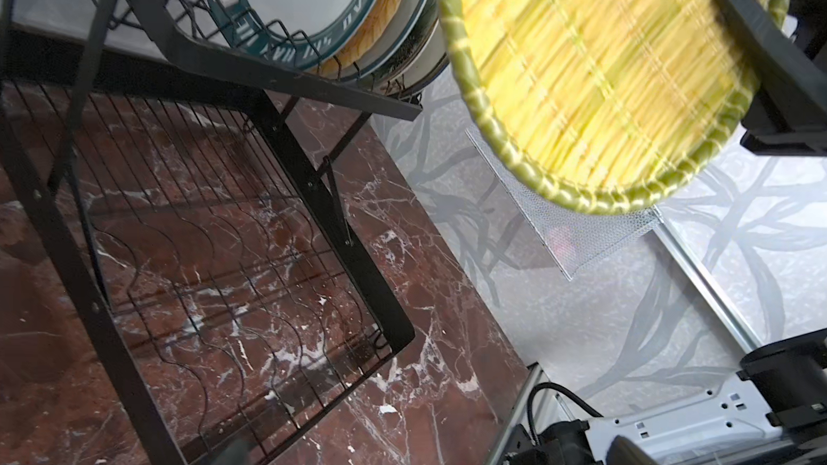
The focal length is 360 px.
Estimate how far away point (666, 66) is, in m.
0.17
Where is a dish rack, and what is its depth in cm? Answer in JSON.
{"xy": [240, 310], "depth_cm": 39.5}
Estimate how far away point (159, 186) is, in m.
0.40
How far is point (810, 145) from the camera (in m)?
0.18
